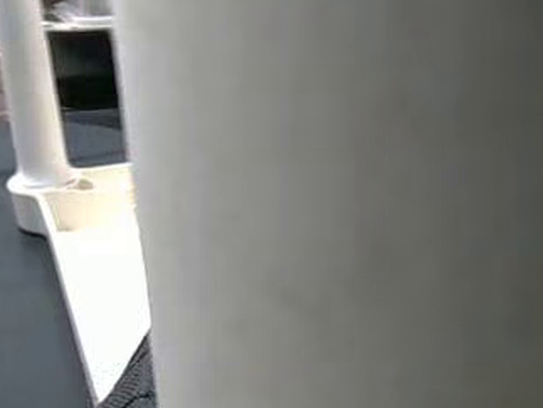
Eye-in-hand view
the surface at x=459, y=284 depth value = 0.045m
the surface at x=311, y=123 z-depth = 0.043m
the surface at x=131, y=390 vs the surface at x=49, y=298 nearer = The surface at x=131, y=390
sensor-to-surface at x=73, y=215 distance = 0.486m
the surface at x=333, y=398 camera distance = 0.049m
